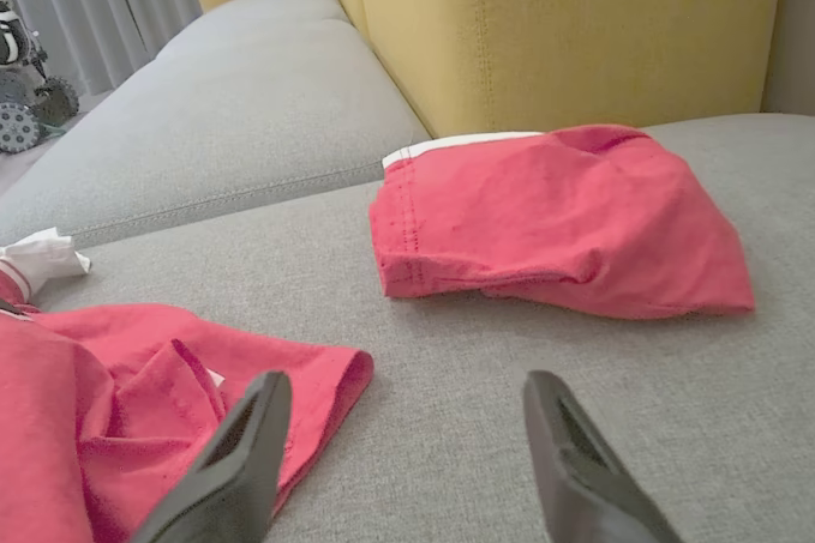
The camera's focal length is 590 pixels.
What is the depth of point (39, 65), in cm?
267.9
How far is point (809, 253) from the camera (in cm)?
26.8
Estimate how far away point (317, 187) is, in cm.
60.8
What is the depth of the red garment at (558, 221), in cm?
25.4
